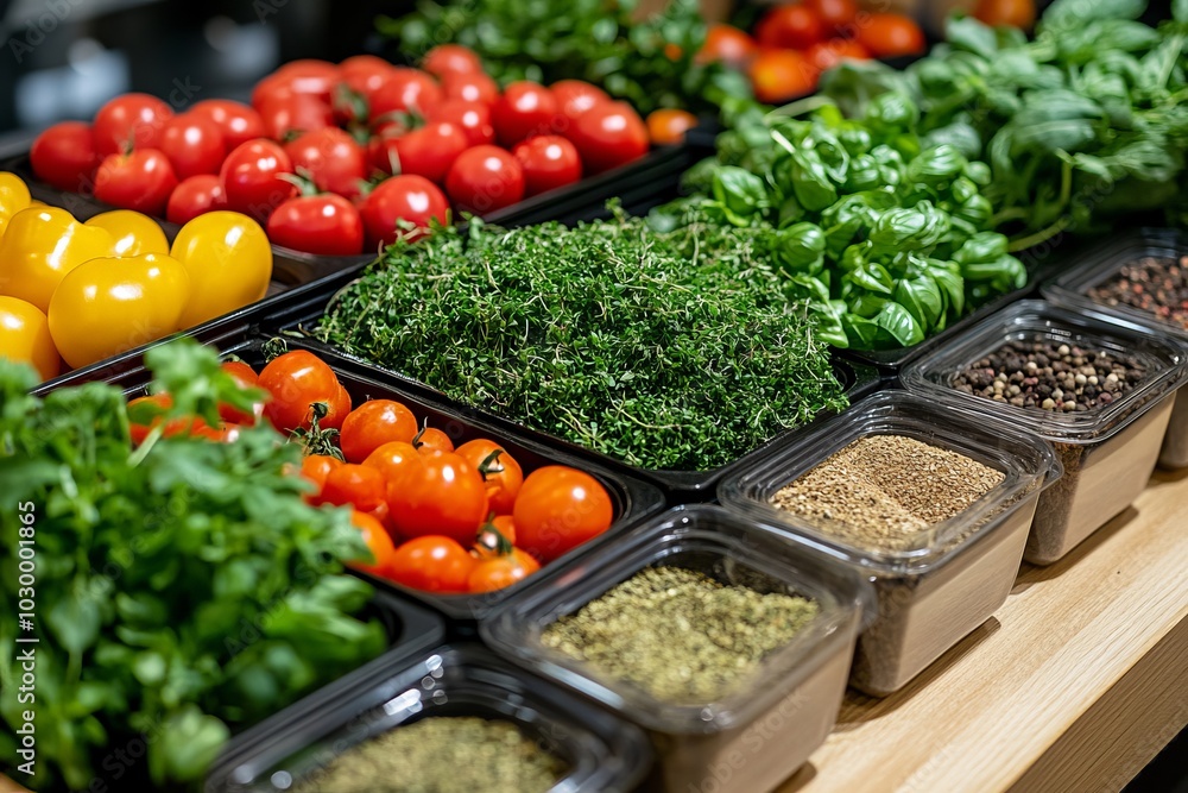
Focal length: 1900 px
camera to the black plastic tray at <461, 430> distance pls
24.2 inches
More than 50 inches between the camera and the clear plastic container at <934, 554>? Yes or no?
No
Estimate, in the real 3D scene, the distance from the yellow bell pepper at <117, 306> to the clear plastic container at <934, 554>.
10.9 inches
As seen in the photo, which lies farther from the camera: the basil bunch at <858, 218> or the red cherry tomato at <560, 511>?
The basil bunch
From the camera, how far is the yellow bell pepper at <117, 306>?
24.6 inches
